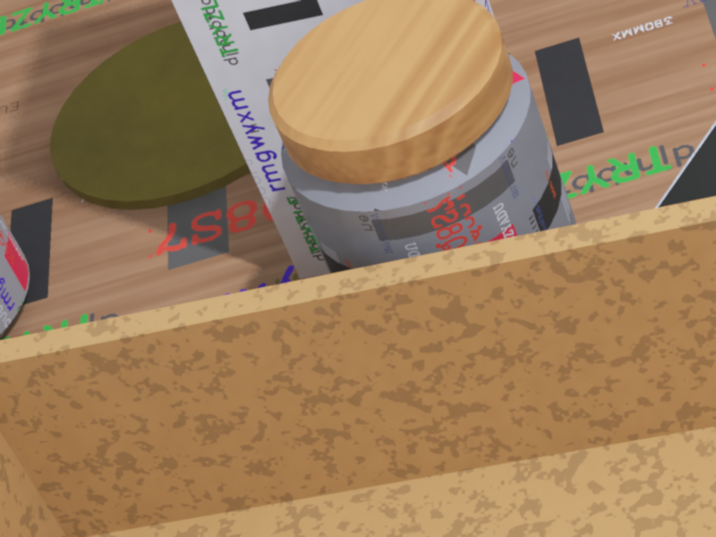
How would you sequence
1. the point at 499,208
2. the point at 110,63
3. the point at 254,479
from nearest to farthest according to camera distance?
1. the point at 499,208
2. the point at 254,479
3. the point at 110,63

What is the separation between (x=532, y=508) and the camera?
571mm

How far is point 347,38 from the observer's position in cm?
56.7

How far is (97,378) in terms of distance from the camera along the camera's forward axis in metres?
0.570

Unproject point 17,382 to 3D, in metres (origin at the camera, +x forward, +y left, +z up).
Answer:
(0.573, 0.090, -0.030)

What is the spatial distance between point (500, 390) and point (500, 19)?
0.678ft

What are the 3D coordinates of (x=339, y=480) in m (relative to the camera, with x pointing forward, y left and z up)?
(0.594, 0.005, -0.058)

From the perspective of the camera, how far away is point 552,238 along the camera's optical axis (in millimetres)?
536

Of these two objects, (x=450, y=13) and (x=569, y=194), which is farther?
(x=569, y=194)

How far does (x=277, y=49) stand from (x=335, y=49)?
47mm

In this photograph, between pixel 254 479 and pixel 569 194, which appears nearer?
pixel 254 479

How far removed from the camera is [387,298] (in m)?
0.545

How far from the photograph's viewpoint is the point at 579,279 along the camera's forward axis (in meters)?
0.538

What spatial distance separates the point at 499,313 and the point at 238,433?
0.274 ft

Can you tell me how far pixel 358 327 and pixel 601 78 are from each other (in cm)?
18.0

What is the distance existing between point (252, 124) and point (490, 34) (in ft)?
0.341

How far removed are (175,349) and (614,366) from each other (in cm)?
11.4

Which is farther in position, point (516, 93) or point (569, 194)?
point (569, 194)

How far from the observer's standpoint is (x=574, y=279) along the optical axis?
53.8cm

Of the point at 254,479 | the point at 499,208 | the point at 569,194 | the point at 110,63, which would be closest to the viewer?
the point at 499,208

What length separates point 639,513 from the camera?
55.9cm

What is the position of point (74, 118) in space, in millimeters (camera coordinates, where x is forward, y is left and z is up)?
(766, 100, 53)

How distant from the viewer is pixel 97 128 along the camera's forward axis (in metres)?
0.758
